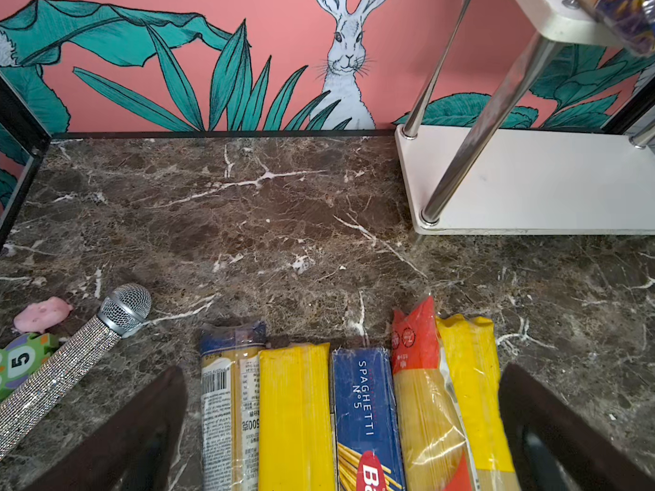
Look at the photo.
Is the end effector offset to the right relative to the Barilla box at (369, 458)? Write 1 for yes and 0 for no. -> 0
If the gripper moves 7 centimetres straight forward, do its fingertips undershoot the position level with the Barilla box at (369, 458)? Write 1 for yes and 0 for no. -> 1
